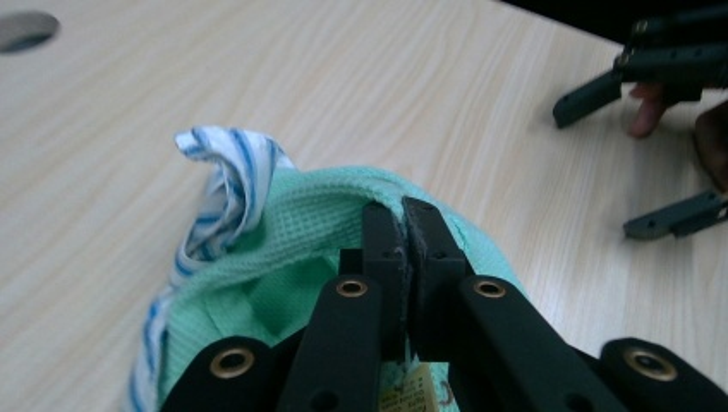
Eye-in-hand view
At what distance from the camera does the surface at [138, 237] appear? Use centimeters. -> It's roughly 18.3 cm from the lens.
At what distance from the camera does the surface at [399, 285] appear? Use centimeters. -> It's roughly 7.7 cm from the lens.
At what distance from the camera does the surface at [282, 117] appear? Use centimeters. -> It's roughly 23.4 cm from the lens.
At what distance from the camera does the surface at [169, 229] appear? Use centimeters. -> It's roughly 18.7 cm from the lens.
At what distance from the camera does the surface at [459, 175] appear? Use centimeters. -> It's roughly 22.2 cm from the lens.
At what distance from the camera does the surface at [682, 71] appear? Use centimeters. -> It's roughly 20.4 cm from the lens.
